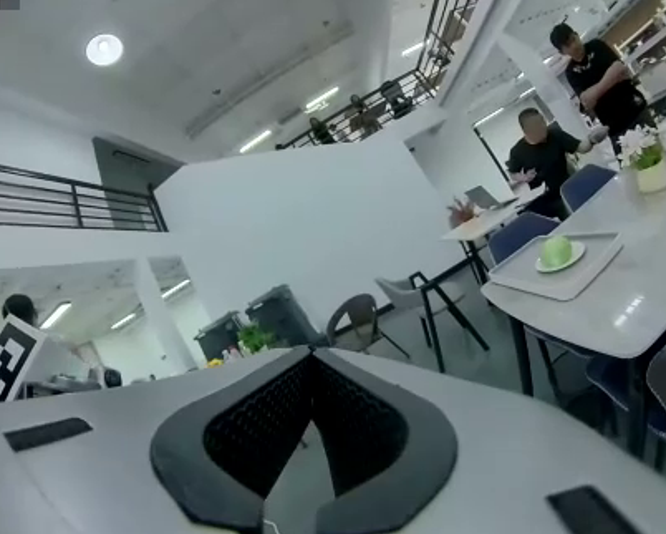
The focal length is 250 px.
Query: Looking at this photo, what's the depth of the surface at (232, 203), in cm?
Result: 337.1
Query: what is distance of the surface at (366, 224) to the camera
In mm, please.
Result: 3274
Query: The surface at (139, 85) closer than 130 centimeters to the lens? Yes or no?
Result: no
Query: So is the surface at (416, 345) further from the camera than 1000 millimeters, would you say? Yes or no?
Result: yes
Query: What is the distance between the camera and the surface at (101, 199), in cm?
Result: 259.8
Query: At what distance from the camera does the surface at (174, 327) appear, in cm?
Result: 296.5
